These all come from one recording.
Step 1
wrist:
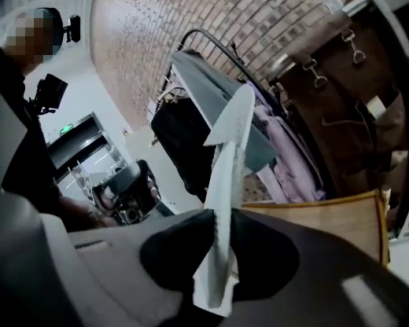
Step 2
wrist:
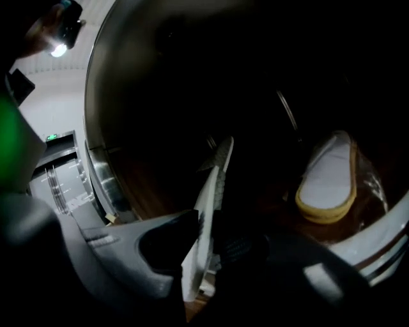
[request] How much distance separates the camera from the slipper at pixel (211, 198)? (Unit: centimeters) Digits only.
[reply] 10.4
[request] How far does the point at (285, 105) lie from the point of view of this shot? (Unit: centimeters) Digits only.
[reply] 26.1
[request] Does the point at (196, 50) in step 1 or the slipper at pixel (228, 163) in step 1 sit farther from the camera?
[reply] point at (196, 50) in step 1
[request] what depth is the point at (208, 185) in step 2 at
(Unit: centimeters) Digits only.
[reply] 11.2
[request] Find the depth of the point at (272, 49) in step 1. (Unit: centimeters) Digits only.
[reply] 38.0
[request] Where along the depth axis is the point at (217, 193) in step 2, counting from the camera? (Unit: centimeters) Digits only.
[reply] 11.0
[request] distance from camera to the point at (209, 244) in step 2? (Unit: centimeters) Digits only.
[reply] 8.4
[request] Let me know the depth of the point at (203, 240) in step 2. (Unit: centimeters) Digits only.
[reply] 8.6
